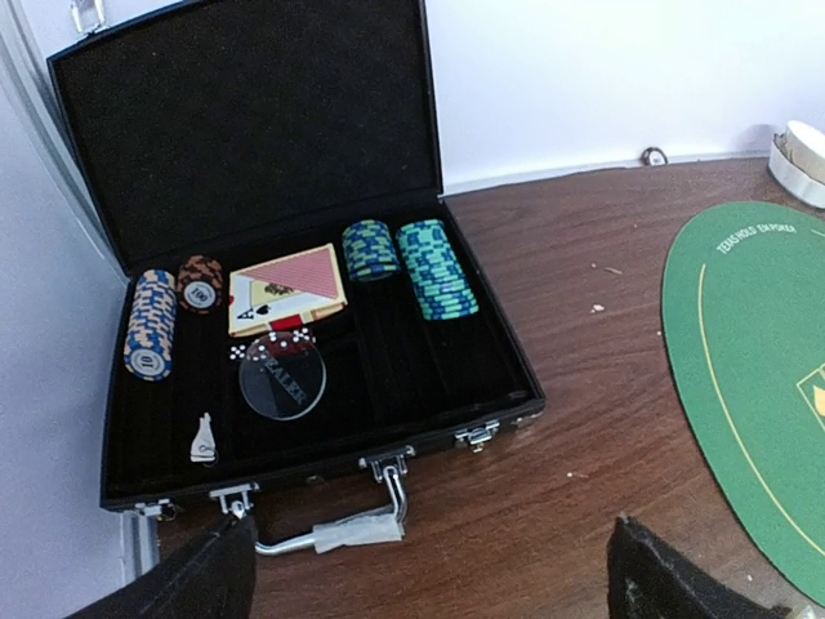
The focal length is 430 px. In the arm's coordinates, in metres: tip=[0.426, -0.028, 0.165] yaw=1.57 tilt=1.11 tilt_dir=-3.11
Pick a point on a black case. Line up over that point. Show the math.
Black case: pixel (239, 129)
Spot straight below the gripper: (442, 591)
Error right in the image ≈ -0.149 m
Error up in the image ≈ 0.283 m
Image right, in the arm's axes = (cos(yaw), sin(yaw)) = (cos(1.57), sin(1.57)) = (0.001, 1.000)
Image up, in the arm's axes = (-sin(yaw), cos(yaw)) = (-1.000, 0.001)
Move = error right · image right + error up · image up = -0.149 · (0.001, 1.000) + 0.283 · (-1.000, 0.001) = (-0.283, -0.149) m
Goal = tip + move = (0.426, -0.028) + (-0.283, -0.149) = (0.143, -0.177) m
Length of the move = √((-0.283)² + (-0.149)²) = 0.320 m
Already lined up (within 0.02 m)? 0.320 ≥ 0.02, so no
